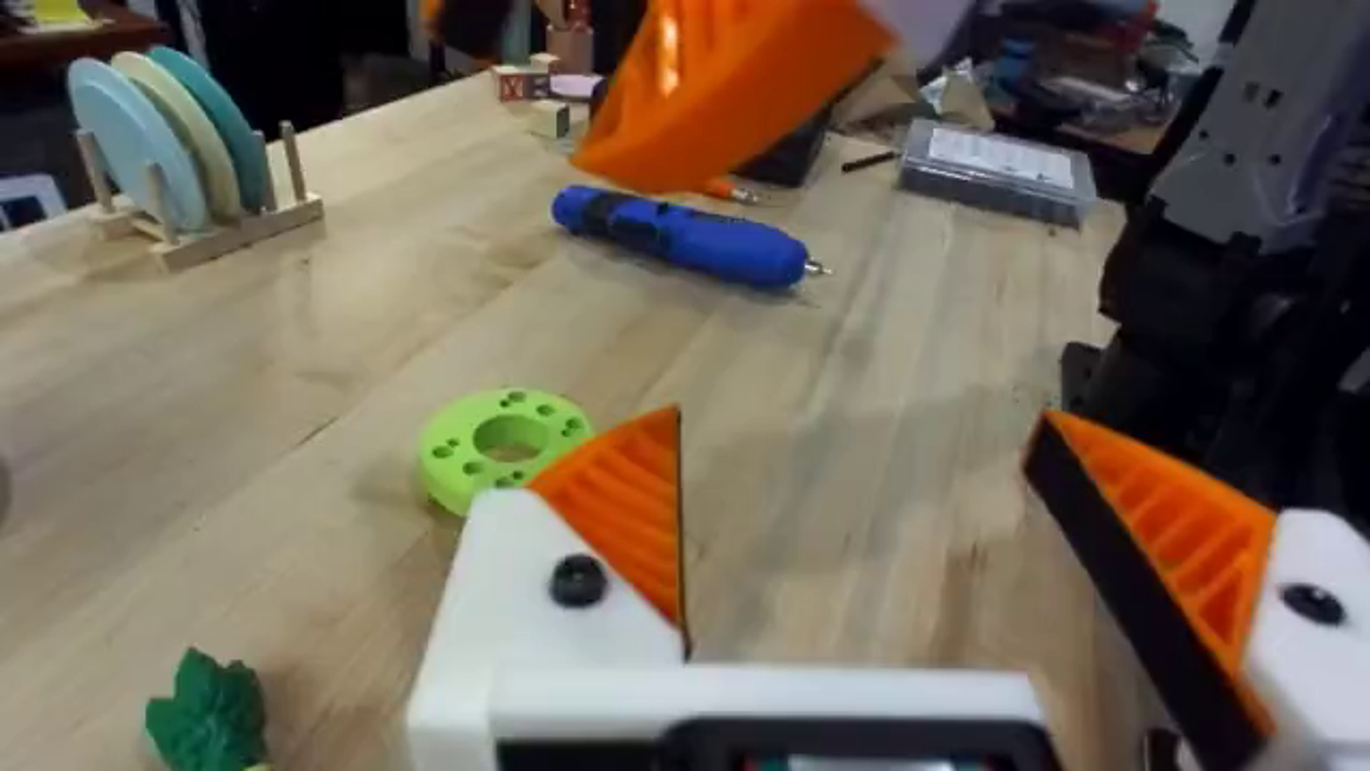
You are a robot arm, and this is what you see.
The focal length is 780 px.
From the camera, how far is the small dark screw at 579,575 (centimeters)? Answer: It's roughly 12.4 cm from the lens.
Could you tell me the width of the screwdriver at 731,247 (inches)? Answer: Close to 1.7 in.
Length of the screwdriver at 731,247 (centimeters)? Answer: around 22.7 cm
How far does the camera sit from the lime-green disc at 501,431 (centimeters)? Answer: Roughly 41.0 cm.
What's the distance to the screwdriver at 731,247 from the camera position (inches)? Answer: About 22.9 in from the camera.
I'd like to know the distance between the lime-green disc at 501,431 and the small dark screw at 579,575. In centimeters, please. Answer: About 29.6 cm, straight-line.
